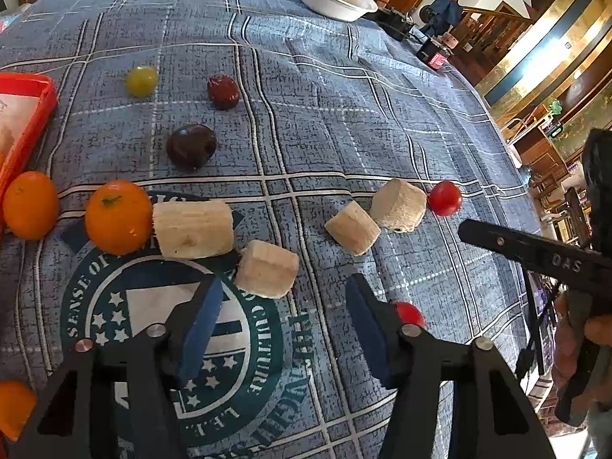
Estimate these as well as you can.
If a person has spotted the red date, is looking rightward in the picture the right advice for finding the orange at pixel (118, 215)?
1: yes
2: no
2
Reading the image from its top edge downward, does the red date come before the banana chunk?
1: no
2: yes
2
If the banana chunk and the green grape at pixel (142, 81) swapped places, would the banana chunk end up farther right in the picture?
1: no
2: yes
1
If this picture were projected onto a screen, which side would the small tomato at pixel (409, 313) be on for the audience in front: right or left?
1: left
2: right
2
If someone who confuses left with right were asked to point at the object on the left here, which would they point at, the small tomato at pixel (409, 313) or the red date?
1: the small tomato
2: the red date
1
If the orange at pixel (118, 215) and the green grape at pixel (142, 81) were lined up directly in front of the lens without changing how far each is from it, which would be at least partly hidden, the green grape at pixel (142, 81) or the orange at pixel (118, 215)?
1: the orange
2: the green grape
2
